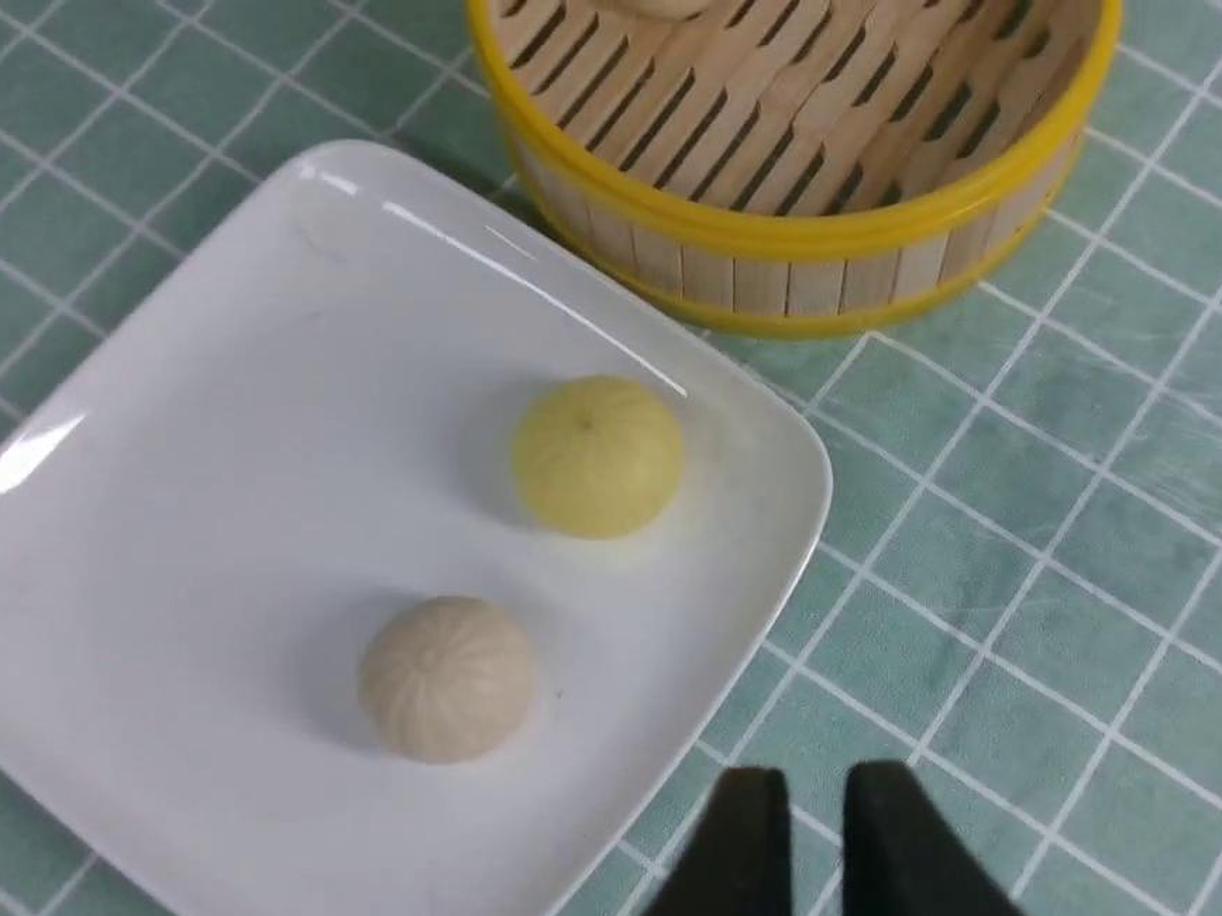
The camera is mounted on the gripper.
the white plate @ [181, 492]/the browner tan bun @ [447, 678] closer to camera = The browner tan bun
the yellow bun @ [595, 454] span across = 0.056 meters
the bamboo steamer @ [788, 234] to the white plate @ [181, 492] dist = 0.229 meters
